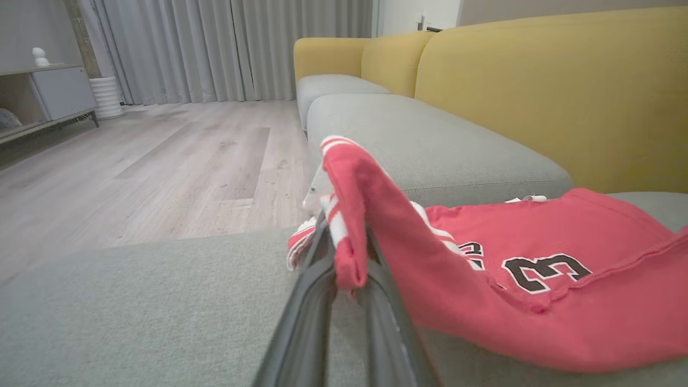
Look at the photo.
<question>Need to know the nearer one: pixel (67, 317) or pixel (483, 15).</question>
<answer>pixel (67, 317)</answer>
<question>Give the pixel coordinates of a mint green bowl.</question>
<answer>not in view</answer>
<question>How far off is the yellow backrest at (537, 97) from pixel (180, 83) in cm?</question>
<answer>351.1</answer>
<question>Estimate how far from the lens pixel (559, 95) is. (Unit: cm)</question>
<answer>64.6</answer>
